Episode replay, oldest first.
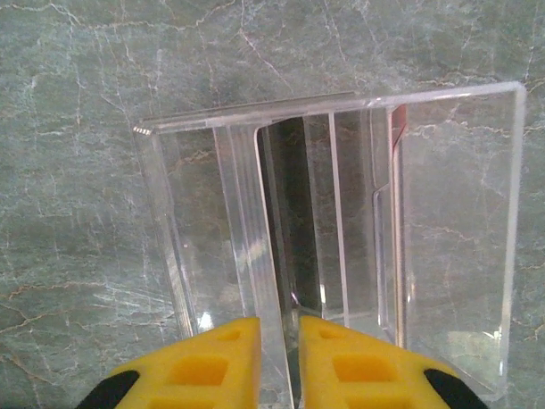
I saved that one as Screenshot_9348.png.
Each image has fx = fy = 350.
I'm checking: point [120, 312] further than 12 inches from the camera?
Nope
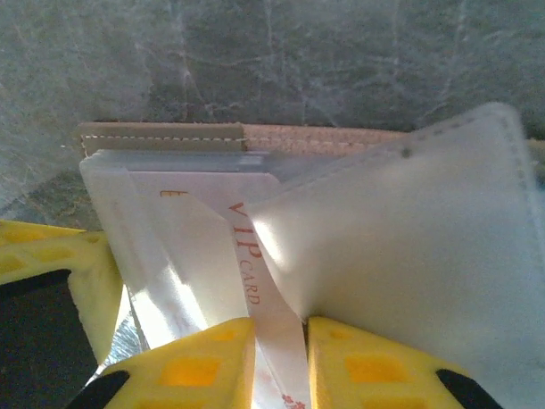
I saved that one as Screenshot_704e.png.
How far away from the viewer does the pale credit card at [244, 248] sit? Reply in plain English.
3.5 inches.
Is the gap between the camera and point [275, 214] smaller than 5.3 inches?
Yep
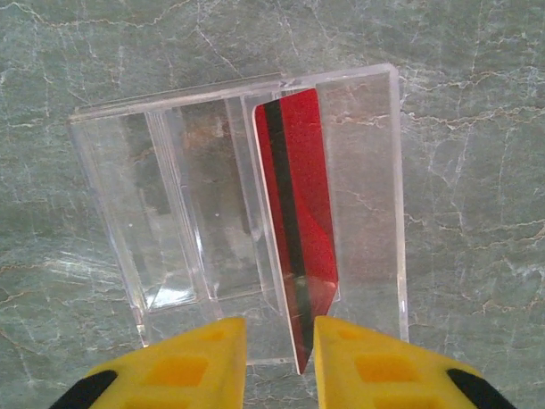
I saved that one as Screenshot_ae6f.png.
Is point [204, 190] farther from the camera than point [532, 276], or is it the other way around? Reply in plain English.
Point [532, 276], it's more distant.
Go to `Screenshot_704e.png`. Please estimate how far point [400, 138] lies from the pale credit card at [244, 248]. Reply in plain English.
My estimate is 1.8 inches.
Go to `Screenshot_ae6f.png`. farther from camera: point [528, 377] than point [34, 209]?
Yep
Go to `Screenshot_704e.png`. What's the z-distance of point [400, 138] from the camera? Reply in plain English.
Depth: 2.5 inches.
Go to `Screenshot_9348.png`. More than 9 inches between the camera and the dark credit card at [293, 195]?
Nope
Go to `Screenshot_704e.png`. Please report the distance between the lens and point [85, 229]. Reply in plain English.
That's 5.2 inches.
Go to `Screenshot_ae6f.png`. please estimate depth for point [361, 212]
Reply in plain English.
I'd estimate 7.0 inches.
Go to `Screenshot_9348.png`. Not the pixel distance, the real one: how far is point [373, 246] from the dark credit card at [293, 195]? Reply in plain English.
About 1.8 inches, straight-line.
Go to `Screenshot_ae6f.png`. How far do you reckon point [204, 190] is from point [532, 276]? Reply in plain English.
It's about 7.8 inches.
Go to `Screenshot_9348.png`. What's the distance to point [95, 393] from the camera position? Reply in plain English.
About 2.3 inches.
